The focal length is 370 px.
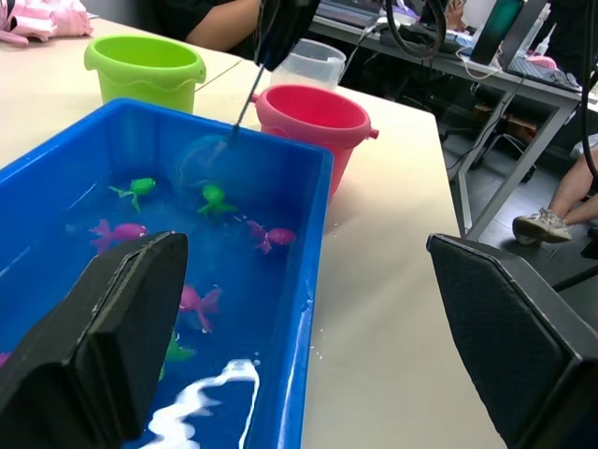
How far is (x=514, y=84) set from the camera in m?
1.014

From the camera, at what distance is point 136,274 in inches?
2.67

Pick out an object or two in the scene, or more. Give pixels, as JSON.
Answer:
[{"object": "clear cup", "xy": [313, 64]}]

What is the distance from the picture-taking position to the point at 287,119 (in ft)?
1.064

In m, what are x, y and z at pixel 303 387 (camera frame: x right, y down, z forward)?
(0.003, 0.069, 0.155)

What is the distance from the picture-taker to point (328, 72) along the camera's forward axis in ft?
1.495

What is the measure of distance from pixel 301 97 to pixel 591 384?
0.399m

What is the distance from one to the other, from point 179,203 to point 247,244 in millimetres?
73

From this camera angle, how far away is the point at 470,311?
0.080 metres

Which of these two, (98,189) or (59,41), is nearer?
(98,189)

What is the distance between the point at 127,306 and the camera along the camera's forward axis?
0.203 feet

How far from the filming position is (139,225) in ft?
0.933

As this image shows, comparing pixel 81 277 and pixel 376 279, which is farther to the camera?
pixel 376 279

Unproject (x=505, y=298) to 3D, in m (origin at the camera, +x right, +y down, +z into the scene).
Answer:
(0.039, 0.014, 0.068)

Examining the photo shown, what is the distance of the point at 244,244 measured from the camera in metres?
0.297

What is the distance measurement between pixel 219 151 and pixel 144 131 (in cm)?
6.9

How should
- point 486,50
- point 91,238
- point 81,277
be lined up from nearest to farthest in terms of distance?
point 81,277, point 91,238, point 486,50

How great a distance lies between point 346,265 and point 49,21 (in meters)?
0.667
